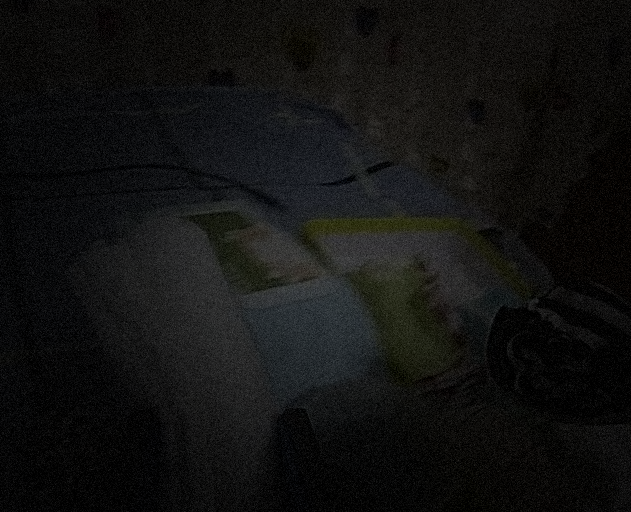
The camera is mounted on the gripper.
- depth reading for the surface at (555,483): 0.221 metres
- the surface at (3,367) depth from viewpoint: 0.247 metres
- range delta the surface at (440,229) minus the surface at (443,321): 0.135 metres
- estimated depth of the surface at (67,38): 0.563 metres
